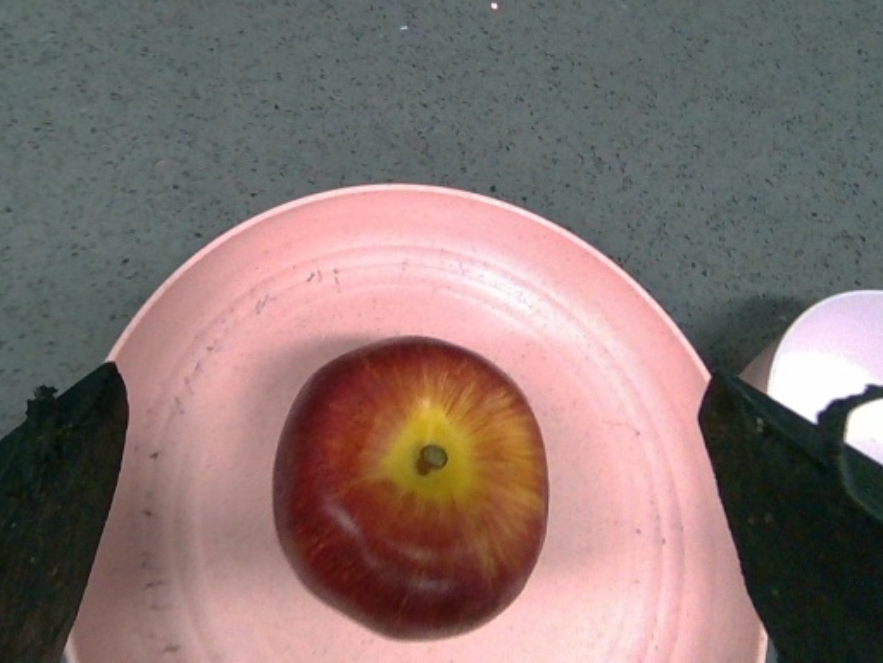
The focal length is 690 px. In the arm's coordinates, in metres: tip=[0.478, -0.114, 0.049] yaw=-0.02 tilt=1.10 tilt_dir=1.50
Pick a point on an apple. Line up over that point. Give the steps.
Apple: pixel (411, 472)
Going straight down, the gripper lands at: (348, 512)
Error right in the image ≈ 0.015 m
Error up in the image ≈ 0.009 m
Image right, in the arm's axes = (cos(yaw), sin(yaw)) = (cos(-0.02), sin(-0.02)) = (1.000, -0.020)
Image up, in the arm's axes = (-sin(yaw), cos(yaw)) = (0.020, 1.000)
Move = error right * image right + error up * image up = 0.015 * (1.000, -0.020) + 0.009 * (0.020, 1.000) = (0.015, 0.009) m
Target = tip + move = (0.478, -0.114) + (0.015, 0.009) = (0.493, -0.105) m
Length of the move = sqrt(0.015^2 + 0.009^2) = 0.017 m
Lined up before the move (within 0.02 m)? 0.017 < 0.02, so yes
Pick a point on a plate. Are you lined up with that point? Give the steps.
Plate: pixel (633, 587)
Going straight down, the gripper lands at: (348, 512)
Error right in the image ≈ 0.106 m
Error up in the image ≈ -0.006 m
Image right, in the arm's axes = (cos(yaw), sin(yaw)) = (cos(-0.02), sin(-0.02)) = (1.000, -0.020)
Image up, in the arm's axes = (-sin(yaw), cos(yaw)) = (0.020, 1.000)
Move = error right * image right + error up * image up = 0.106 * (1.000, -0.020) + (-0.006) * (0.020, 1.000) = (0.106, -0.008) m
Target = tip + move = (0.478, -0.114) + (0.106, -0.008) = (0.584, -0.122) m
Length of the move = sqrt(0.106^2 + (-0.008)^2) = 0.106 m
Lined up (within 0.02 m)? 0.106 >= 0.02, so no
